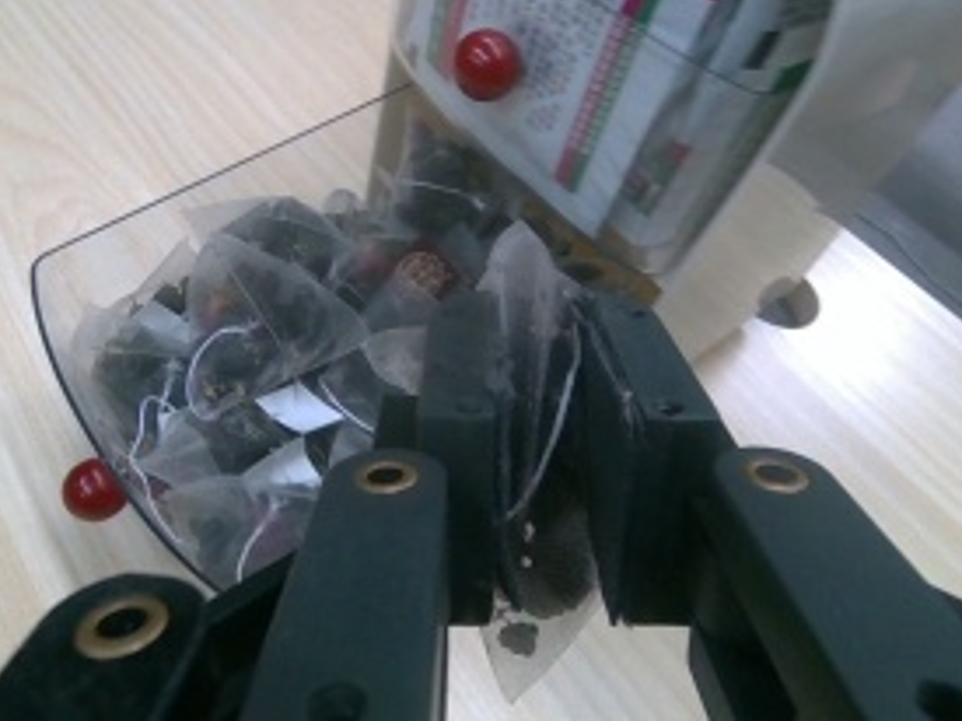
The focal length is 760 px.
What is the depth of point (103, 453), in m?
0.19
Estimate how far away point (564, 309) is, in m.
0.11
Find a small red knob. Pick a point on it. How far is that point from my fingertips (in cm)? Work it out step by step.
Where the fingertips would meet: pixel (524, 345), depth ≈ 11.2 cm
Small red knob: pixel (487, 57), depth ≈ 18.4 cm
Ahead = object depth - fingertip depth = 18.4 - 11.2 = 7.2 cm
Right of the fingertips ≈ -0.3 cm
Down from the fingertips ≈ -6.5 cm
Total distance = √(ahead² + right² + down²) = √(7.2² + (-0.3)² + (-6.5)²) = 9.7 cm
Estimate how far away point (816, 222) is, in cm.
26.1
